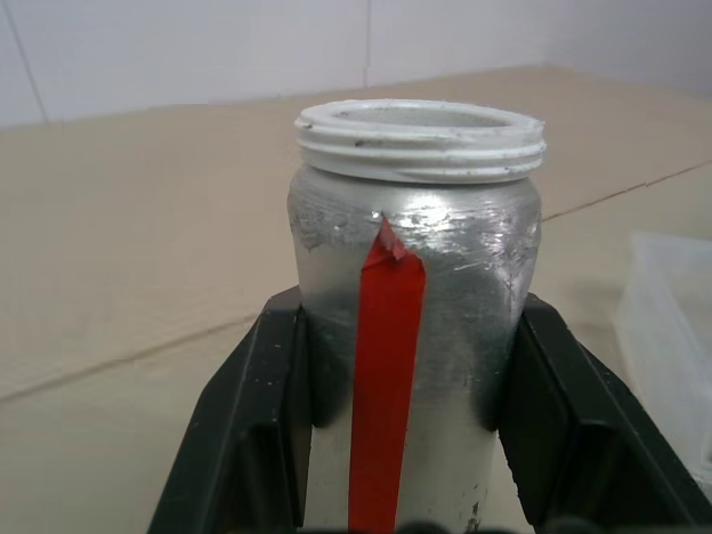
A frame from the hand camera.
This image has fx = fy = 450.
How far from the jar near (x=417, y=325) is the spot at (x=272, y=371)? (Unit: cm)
Approximately 2.2 cm.
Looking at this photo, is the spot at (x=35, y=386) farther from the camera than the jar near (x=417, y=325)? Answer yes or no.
yes
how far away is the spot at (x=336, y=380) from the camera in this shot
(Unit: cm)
About 7.6 cm.
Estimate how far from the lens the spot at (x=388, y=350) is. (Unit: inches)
2.5 in, roughly.
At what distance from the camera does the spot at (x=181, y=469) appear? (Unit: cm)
5.8 cm or so.
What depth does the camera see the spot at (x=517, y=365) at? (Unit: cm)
I'd say 7.5 cm.
